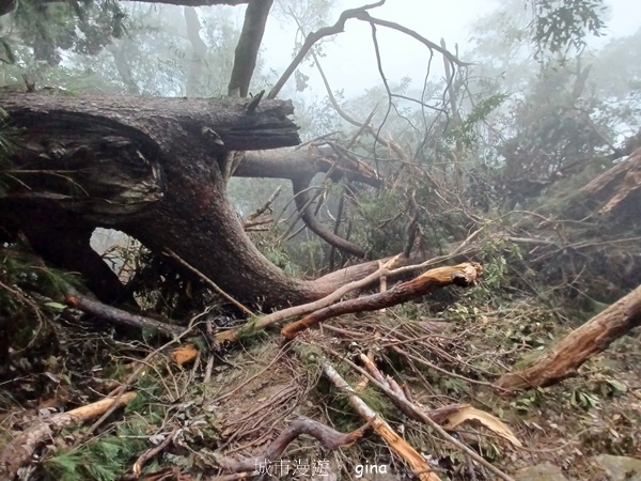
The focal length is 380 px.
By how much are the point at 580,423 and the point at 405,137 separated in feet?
25.6

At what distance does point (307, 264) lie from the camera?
21.4 ft

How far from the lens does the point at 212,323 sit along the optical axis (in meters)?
3.33

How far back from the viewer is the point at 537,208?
526 centimetres

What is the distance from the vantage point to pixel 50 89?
2.86 metres

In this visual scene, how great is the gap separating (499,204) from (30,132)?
5.98 m

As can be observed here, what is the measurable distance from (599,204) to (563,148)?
183 centimetres

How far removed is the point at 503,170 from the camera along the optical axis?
6.37 metres

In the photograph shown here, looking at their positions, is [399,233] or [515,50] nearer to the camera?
[399,233]

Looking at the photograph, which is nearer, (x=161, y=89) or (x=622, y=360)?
(x=622, y=360)

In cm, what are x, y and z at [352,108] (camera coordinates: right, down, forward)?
(144, -604, 1719)

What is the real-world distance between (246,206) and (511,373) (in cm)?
985

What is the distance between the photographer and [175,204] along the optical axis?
10.6ft

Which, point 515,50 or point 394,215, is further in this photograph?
point 515,50

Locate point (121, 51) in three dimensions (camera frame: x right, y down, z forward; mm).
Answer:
(-6573, -6220, 12391)

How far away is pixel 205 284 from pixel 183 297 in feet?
0.82

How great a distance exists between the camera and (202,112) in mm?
3205

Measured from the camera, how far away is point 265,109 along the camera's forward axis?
3.36 m

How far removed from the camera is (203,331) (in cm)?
322

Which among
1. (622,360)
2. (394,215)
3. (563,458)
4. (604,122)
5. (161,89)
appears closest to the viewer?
(563,458)

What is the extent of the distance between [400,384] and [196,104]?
2790 millimetres

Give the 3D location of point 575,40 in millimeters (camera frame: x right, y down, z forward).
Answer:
(3212, -2525, 4734)

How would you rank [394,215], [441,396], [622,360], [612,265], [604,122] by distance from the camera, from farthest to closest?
1. [604,122]
2. [394,215]
3. [612,265]
4. [622,360]
5. [441,396]
